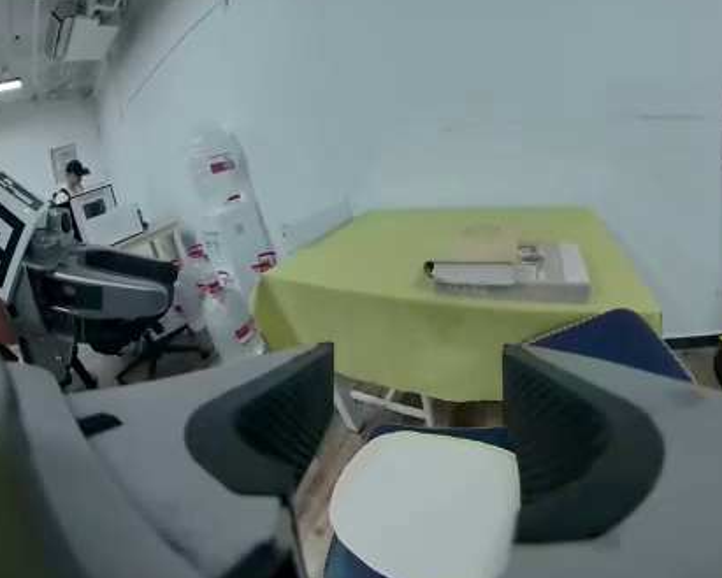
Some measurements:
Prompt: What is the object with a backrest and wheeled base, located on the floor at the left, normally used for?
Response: It is normally used for sitting at a desk.

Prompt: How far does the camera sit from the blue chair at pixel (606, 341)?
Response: Approx. 11.1 inches

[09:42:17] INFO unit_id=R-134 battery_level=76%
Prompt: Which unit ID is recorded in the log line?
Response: R-134

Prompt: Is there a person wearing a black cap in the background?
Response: Yes, there is.

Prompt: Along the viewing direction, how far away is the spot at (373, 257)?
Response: Approx. 30.0 inches

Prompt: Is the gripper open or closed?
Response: It is open.

